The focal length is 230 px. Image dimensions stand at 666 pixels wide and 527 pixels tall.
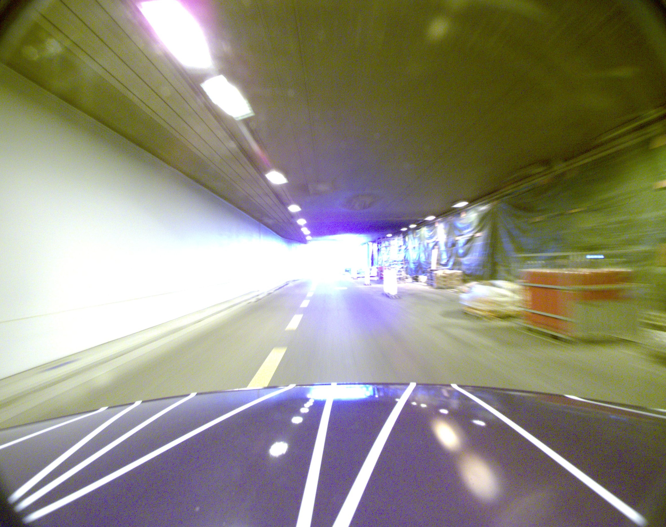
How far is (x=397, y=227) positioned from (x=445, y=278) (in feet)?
26.5

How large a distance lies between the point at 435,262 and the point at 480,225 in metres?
4.90

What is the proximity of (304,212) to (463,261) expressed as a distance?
8.91m

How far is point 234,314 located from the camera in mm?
8299

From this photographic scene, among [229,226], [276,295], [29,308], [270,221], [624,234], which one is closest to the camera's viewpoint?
[29,308]

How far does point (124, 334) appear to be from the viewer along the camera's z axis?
5.05m

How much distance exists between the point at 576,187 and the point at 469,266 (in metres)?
5.63

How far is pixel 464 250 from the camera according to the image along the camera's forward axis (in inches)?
489

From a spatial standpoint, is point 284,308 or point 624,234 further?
point 284,308

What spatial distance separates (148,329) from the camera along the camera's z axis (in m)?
5.70

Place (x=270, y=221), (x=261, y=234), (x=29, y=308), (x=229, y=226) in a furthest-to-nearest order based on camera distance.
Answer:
1. (x=261, y=234)
2. (x=270, y=221)
3. (x=229, y=226)
4. (x=29, y=308)

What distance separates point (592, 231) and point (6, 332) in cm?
1219

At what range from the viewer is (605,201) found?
6.14 meters

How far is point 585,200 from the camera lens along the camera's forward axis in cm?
666

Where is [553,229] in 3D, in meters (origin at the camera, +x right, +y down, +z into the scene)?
(7.11, -1.18, 7.60)

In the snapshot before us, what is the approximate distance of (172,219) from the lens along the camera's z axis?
6635 millimetres

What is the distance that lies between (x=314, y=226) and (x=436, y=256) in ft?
28.6

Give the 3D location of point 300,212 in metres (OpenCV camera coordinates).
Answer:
(-1.78, -2.77, 12.20)

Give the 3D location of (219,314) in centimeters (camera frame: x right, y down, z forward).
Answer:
(-396, 165, 804)

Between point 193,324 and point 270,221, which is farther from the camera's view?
point 270,221

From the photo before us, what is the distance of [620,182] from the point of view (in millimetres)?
5858

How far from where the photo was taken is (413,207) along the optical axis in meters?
12.2

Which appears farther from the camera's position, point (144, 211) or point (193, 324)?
point (193, 324)
